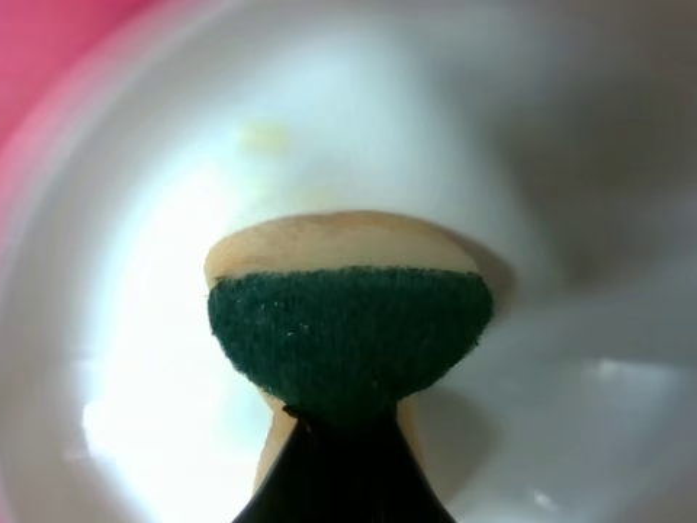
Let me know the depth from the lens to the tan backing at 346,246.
9.2 centimetres
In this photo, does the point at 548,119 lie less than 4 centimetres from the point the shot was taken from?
no
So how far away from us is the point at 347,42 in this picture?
8.8 centimetres
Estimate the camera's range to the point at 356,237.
9.4 centimetres
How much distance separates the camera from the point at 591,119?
9.9 centimetres
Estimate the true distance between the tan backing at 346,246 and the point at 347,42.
3.8 centimetres
